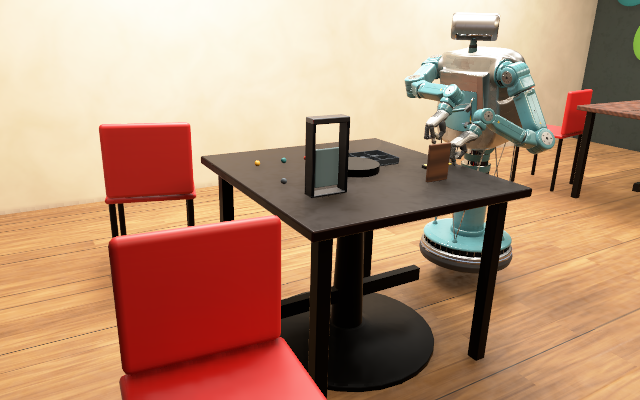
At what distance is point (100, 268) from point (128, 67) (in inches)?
61.56

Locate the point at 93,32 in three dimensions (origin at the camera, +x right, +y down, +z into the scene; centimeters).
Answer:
(-151.8, -112.3, 345.7)

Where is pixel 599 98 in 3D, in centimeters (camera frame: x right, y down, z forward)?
(335.6, -121.9, 619.3)

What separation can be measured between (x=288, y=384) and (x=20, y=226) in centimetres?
281.4

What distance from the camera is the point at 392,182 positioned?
6.160 ft

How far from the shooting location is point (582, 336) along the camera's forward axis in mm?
2286

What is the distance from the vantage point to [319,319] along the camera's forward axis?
1587mm

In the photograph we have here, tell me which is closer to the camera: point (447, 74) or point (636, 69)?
point (447, 74)

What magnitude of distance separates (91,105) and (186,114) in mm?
671

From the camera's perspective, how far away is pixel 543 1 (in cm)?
558.0

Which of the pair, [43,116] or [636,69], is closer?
[43,116]

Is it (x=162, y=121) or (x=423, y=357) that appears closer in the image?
(x=423, y=357)

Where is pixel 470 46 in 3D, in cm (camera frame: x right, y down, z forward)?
(68.4, -69.7, 234.3)

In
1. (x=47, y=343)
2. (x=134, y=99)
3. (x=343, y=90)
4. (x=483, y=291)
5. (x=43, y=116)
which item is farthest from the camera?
(x=343, y=90)

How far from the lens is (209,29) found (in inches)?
151.33

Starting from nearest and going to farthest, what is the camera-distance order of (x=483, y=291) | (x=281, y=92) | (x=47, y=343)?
(x=483, y=291) → (x=47, y=343) → (x=281, y=92)

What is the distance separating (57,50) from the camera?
133.09 inches

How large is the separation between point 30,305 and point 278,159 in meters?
1.375

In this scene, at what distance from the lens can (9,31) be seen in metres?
3.218

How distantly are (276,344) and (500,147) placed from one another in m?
5.150

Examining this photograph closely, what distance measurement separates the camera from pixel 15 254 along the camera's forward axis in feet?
9.575

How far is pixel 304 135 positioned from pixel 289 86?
1.491 feet

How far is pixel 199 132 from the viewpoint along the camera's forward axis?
4034 mm
